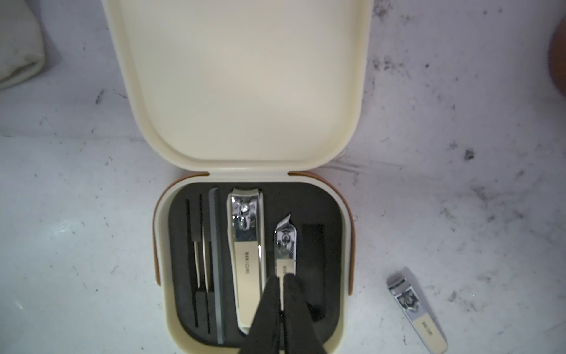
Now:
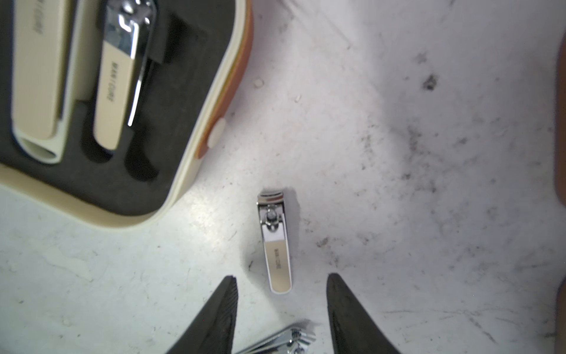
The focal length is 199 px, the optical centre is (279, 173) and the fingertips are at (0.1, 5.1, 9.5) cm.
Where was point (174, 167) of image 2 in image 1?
[335, 305]
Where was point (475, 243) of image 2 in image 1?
out of view
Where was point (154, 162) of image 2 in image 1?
[315, 305]
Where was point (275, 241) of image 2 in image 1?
[420, 317]
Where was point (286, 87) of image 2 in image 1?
[372, 211]
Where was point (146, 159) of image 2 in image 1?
[312, 306]
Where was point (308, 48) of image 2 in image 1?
[375, 183]
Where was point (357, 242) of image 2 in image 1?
[481, 284]
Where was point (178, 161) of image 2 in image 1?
[334, 298]
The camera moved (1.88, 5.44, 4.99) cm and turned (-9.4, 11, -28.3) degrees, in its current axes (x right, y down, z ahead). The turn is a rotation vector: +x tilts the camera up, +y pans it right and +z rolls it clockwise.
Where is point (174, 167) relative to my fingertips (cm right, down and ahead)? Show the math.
In image 1: (335, 305)
Lens distortion: small, but non-square pixels can throw off triangulation
Depth by eye ≈ 7.8 cm
Right of the camera = (x − centre x) × depth / focal length = (174 − 279) × 7.8 / 199 = -4.1 cm
Down from the camera = (y − centre y) × depth / focal length = (167 − 173) × 7.8 / 199 = -0.2 cm
Offset = (right, down, depth) − fingertips = (-4.1, -0.2, 7.8) − (0.1, 5.1, 9.5) = (-4.2, -5.3, -1.7) cm
Between the fingers? no
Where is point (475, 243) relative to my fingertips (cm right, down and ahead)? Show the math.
In image 1: out of view, so can't triangulate
Depth by eye ≈ 10.9 cm
Right of the camera ≈ 10.8 cm
Down from the camera ≈ 3.6 cm
Offset = (right, down, depth) − fingertips = (10.8, 3.6, 10.9) − (0.1, 5.1, 9.5) = (10.7, -1.5, 1.4) cm
Between the fingers? no
